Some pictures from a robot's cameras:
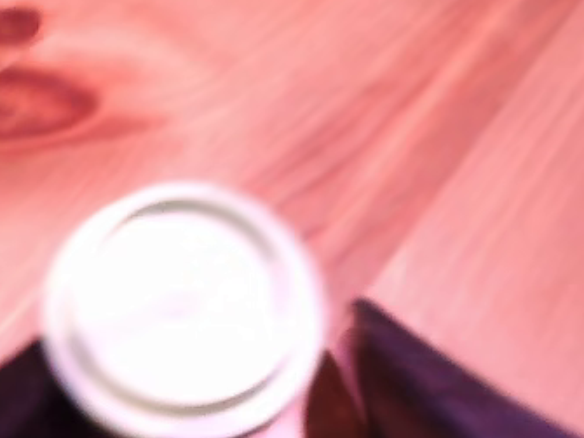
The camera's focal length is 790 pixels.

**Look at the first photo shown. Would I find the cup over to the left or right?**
left

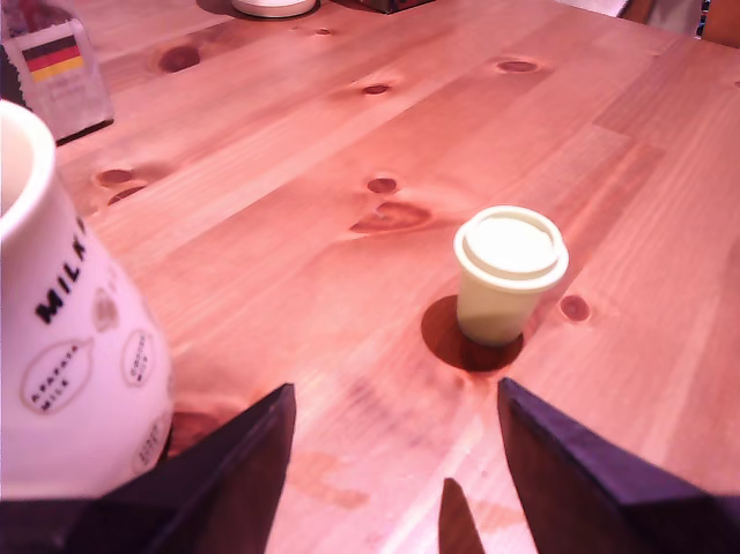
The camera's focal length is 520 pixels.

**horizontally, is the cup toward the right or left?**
right

